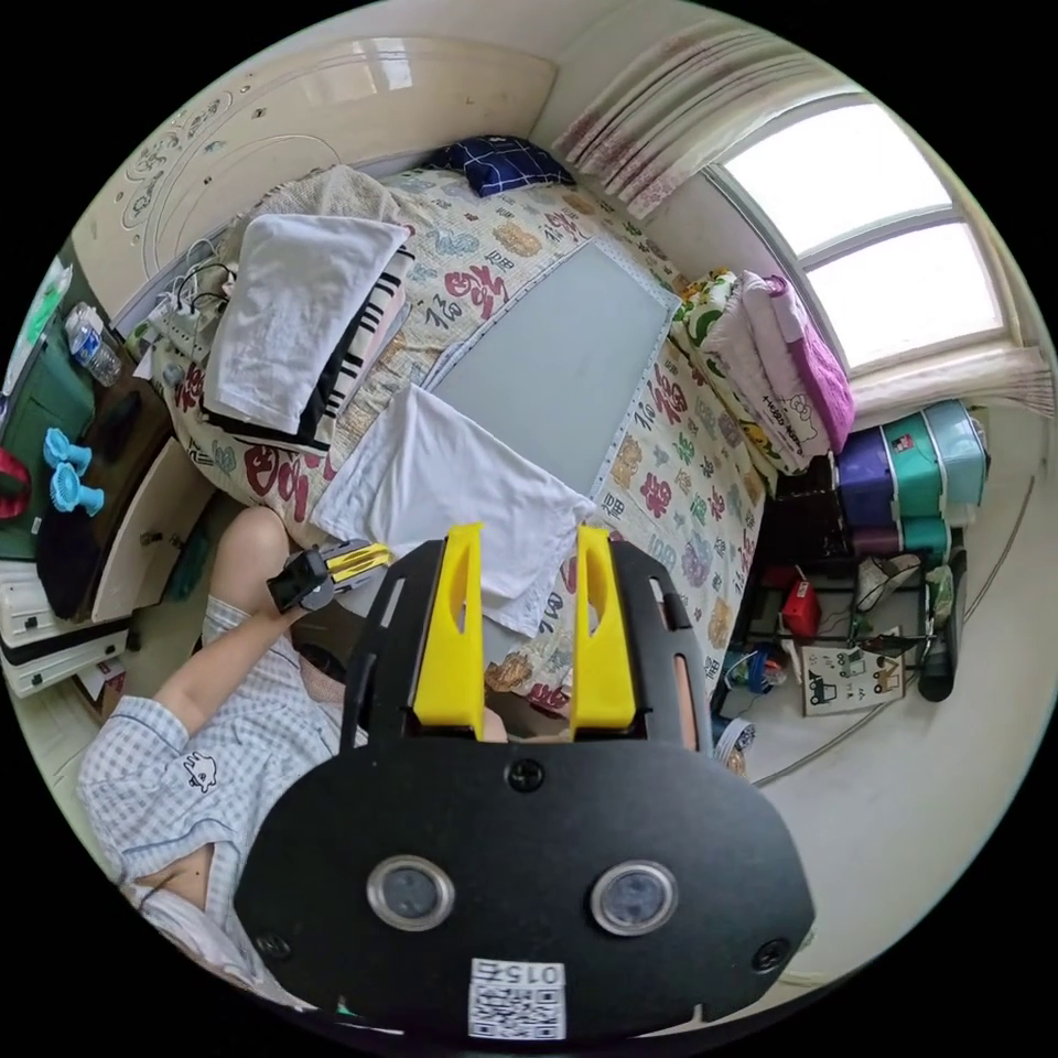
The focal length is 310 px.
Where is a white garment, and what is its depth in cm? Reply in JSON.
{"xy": [420, 472], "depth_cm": 63.9}
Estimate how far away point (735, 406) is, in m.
1.166
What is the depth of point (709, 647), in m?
1.093
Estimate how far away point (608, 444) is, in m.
0.895
